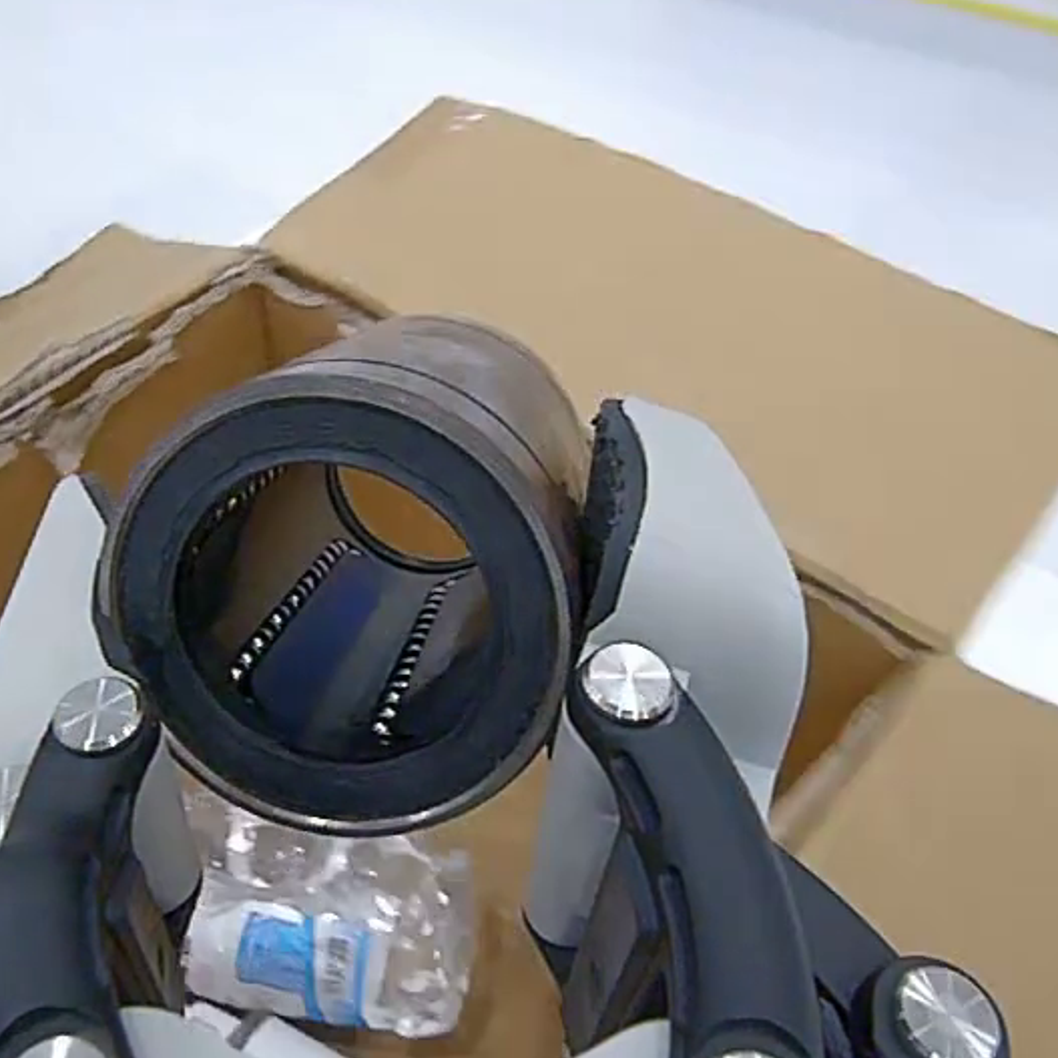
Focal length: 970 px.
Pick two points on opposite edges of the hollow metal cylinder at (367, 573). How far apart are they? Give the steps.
Actual size ≈ 5.0 cm
Edge pixels: (101, 562), (578, 583)
Size in pixels = √((578 - 101)² + (583 - 562)²) = 477 px
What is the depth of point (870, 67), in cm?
228.2
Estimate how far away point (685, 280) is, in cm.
35.6
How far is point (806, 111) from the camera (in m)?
2.167
